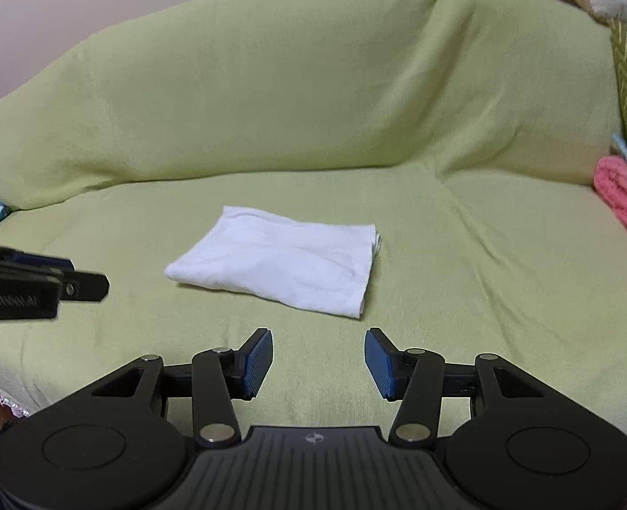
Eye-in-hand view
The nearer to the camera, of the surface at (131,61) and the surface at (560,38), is the surface at (560,38).
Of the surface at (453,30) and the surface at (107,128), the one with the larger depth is the surface at (107,128).
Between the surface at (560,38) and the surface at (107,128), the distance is 41.8 inches.
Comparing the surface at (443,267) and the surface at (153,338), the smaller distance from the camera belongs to the surface at (153,338).
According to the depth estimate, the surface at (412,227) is 19.6 inches from the camera.
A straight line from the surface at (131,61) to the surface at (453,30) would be 26.8 inches long.
